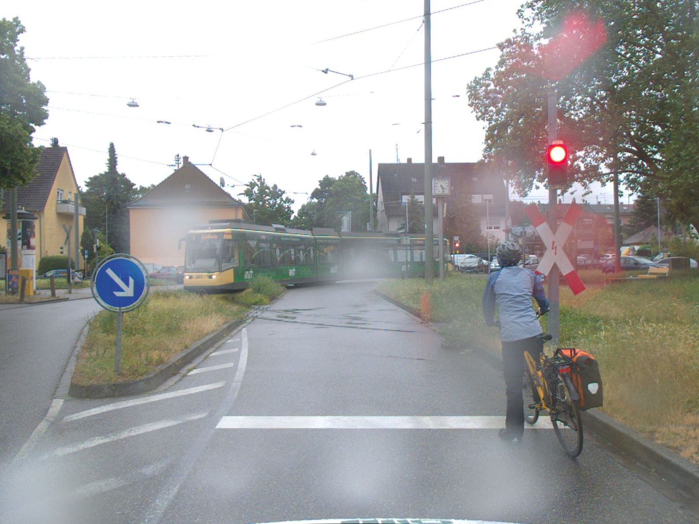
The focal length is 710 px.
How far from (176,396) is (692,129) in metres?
26.4

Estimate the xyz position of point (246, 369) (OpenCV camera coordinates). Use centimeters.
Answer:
(-130, 129, 889)

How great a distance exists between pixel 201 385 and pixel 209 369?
462 mm

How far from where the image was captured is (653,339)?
760 centimetres

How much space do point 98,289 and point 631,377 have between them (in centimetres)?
615

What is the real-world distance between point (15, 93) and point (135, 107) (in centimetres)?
696

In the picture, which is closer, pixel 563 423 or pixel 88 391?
pixel 563 423

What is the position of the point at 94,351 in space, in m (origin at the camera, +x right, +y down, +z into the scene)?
(-3.88, 1.30, 10.79)

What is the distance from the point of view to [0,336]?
813 centimetres

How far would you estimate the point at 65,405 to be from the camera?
8.01 metres

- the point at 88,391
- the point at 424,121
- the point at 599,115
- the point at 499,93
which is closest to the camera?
the point at 88,391

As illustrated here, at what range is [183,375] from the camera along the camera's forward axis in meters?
9.13

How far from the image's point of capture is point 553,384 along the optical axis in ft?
17.8

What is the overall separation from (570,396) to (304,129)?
1978 centimetres

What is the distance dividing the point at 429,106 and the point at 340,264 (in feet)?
69.3

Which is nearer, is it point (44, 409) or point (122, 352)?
point (44, 409)

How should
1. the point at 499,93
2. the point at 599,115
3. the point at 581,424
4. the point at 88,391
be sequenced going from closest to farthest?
1. the point at 581,424
2. the point at 88,391
3. the point at 499,93
4. the point at 599,115

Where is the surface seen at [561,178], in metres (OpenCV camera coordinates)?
(11.31, -4.26, 37.49)

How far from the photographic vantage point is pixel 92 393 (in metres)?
8.36

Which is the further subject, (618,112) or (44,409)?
(618,112)

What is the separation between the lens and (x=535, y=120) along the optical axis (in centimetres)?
3214

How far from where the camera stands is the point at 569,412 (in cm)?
553

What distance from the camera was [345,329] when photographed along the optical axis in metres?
15.0
